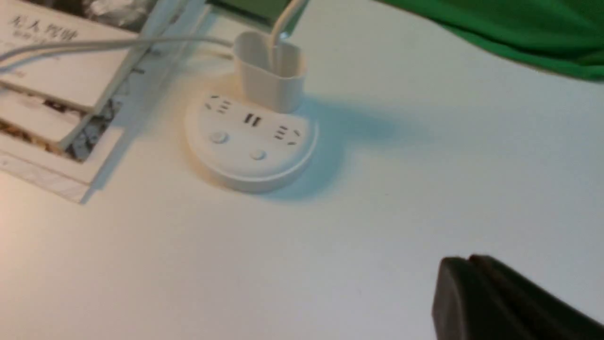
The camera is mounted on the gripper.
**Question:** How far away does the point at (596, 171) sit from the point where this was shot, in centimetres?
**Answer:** 48.8 cm or so.

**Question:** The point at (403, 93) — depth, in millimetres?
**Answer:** 510 mm.

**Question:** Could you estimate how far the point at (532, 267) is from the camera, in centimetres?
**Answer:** Around 42.6 cm.

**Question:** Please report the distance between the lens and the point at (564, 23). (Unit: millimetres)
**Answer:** Maybe 521 mm.

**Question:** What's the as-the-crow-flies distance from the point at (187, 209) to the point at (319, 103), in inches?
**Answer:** Looks like 7.5 in.

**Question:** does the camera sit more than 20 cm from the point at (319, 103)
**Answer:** Yes.

